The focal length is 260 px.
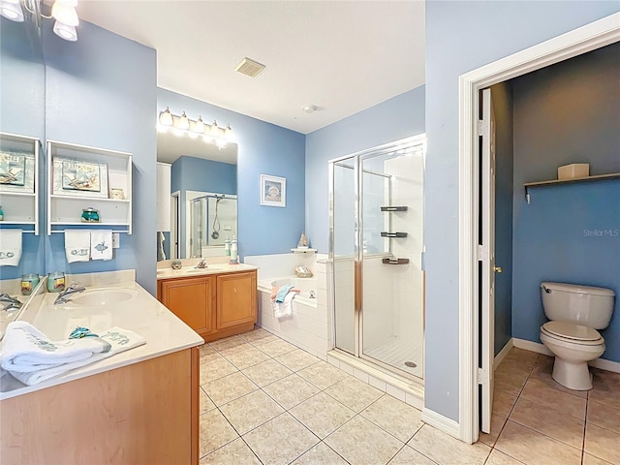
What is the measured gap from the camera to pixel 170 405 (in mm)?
967

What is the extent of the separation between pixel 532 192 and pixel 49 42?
4205 mm

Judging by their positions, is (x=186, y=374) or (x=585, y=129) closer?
(x=186, y=374)

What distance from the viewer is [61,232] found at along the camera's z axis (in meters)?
1.83

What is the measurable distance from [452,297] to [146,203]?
2.41 meters

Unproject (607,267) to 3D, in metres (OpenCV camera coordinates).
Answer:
(2.56, 0.30, 2.26)

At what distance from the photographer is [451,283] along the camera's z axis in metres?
1.55

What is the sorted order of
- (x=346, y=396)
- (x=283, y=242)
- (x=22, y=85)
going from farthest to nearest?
(x=283, y=242)
(x=346, y=396)
(x=22, y=85)

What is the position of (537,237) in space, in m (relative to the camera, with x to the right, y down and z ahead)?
(2.27, 0.05, 2.62)

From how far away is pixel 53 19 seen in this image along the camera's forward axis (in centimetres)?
181

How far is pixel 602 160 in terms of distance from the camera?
230 cm

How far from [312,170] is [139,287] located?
270 centimetres

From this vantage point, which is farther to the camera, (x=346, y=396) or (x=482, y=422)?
(x=346, y=396)

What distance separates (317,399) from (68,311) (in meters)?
1.61

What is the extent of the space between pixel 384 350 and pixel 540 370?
130 cm

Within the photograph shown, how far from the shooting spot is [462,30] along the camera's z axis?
58.5 inches

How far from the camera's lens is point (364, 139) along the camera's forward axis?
10.7ft

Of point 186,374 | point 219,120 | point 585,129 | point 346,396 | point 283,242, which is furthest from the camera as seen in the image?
point 283,242

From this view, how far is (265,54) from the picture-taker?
2215mm

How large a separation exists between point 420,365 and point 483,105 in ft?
6.45

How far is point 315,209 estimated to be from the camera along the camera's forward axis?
385cm

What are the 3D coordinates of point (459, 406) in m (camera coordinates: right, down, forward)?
(0.86, 1.00, 1.51)

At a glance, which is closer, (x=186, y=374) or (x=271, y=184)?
(x=186, y=374)
